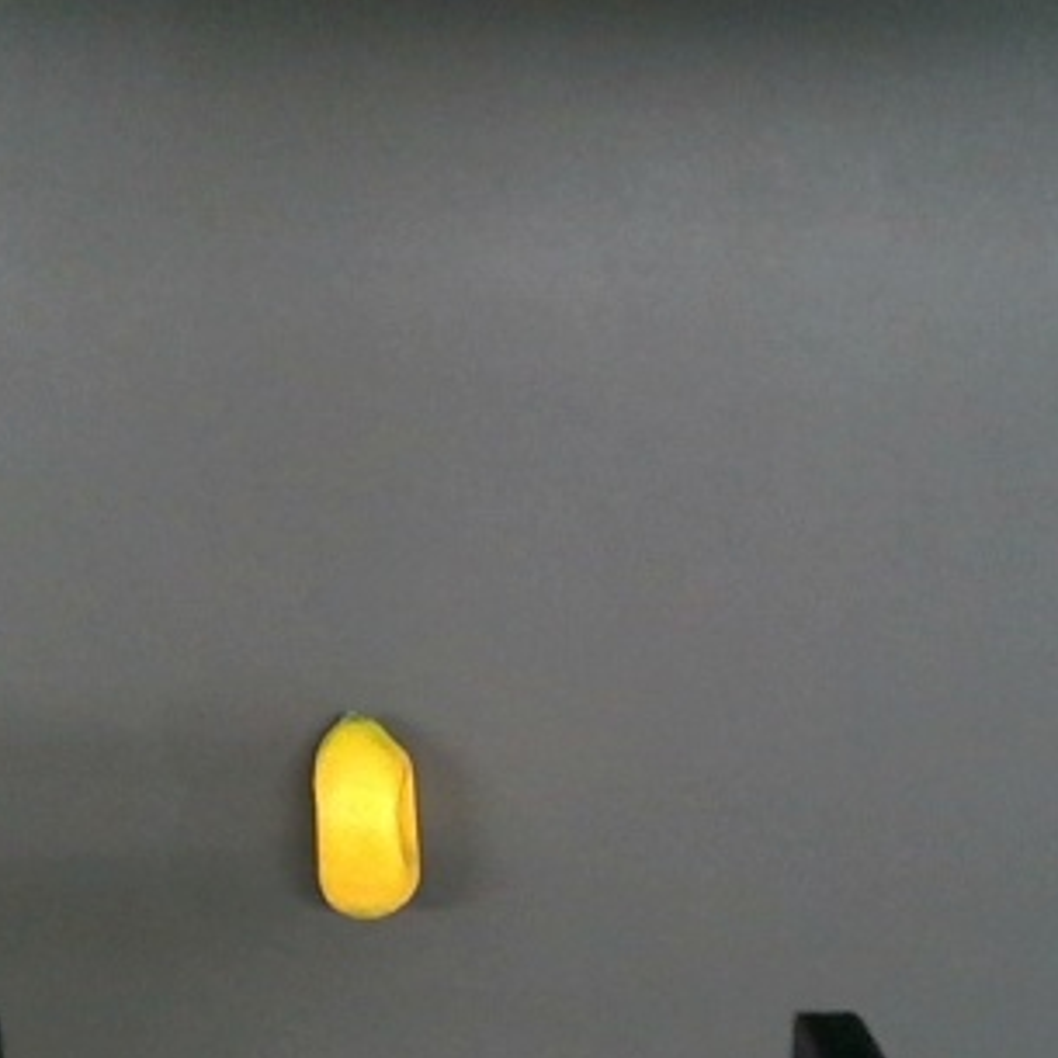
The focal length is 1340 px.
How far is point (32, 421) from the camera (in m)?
0.57
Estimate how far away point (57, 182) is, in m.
0.56
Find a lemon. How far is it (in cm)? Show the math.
Pixel: (369, 813)
Edge pixels: (365, 719), (365, 920)
Apparent span = 920 - 719 = 201 px
Actual span ≈ 8.5 cm
Distance from the camera = focal length * actual span / apparent span = 1340 * 8.5 / 201 = 56.7 cm
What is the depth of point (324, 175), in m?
0.56
